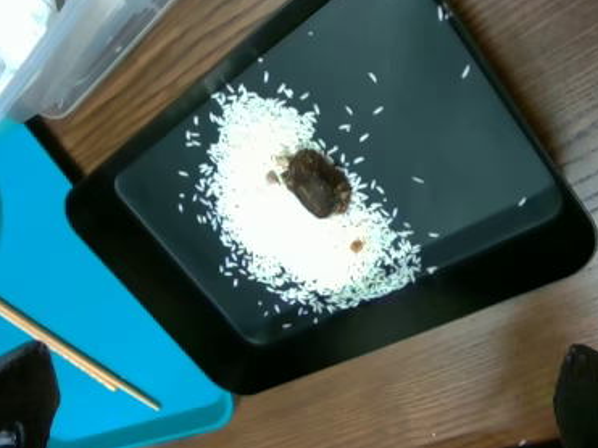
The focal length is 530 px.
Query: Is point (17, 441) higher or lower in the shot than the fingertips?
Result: In the shot, point (17, 441) appears lower than the fingertips.
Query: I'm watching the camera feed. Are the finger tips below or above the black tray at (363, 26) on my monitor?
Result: In the image, the finger tips are below the black tray at (363, 26).
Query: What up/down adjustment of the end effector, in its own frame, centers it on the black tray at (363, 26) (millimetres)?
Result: Go 31 mm up.
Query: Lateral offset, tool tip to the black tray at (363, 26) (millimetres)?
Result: Close to 29 mm to the right.
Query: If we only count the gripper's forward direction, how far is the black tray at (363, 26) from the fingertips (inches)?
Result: 8 in.
